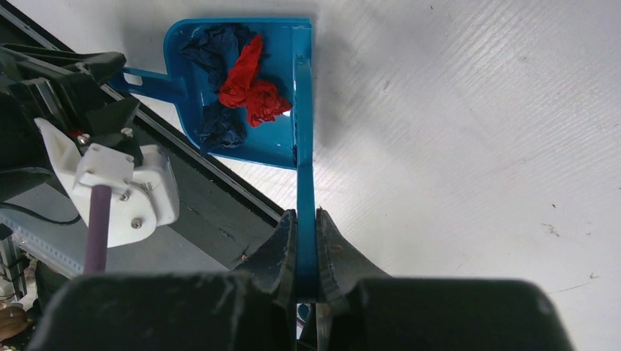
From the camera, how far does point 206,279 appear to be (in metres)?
0.034

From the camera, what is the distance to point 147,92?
0.266 metres

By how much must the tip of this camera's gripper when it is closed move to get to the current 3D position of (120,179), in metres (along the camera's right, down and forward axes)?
(-0.094, -0.017, 0.008)

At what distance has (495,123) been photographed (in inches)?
8.38

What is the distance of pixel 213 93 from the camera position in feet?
0.877

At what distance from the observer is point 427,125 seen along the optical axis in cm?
22.9

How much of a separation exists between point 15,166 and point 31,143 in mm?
15

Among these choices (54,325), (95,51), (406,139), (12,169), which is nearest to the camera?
(54,325)

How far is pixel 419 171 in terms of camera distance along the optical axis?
9.96 inches

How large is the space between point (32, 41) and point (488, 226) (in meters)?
0.467

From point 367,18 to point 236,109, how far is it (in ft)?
0.419

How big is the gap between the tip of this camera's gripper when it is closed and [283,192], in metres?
0.169

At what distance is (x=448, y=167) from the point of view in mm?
243

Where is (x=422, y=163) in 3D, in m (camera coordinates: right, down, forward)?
(0.088, -0.012, 0.248)

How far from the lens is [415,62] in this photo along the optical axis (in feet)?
0.680

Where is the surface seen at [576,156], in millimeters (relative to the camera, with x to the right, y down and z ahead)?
(177, -14, 208)

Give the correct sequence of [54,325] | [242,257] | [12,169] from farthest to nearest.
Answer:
[242,257], [12,169], [54,325]

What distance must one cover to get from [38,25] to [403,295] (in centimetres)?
41.0

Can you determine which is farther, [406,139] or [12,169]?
[406,139]

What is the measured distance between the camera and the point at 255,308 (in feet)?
0.122

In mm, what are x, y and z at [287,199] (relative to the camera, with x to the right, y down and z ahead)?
(-24, 21, 321)

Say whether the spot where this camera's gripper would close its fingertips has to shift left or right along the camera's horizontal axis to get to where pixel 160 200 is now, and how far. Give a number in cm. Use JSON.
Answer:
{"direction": "left", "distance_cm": 8.2}

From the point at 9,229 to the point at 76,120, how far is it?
0.666m

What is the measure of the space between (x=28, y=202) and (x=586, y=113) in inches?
29.00

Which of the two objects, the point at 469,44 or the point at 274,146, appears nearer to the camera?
the point at 469,44

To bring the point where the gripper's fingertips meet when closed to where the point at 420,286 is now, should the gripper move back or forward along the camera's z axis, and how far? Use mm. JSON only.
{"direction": "back", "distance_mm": 116}
